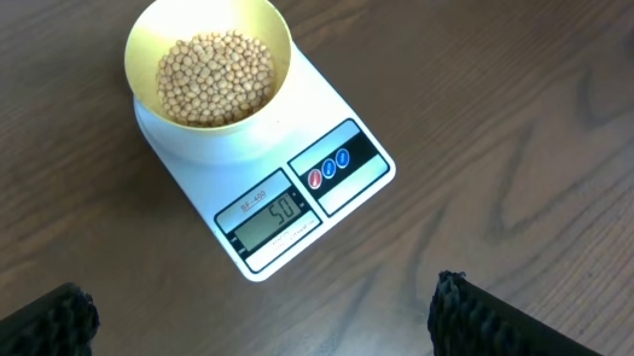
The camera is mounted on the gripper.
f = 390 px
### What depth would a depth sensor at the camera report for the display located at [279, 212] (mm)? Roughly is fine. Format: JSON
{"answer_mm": 309}

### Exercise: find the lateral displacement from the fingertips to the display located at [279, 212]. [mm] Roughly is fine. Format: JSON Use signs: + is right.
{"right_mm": 14}

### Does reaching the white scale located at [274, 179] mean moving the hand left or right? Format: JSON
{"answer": "right"}

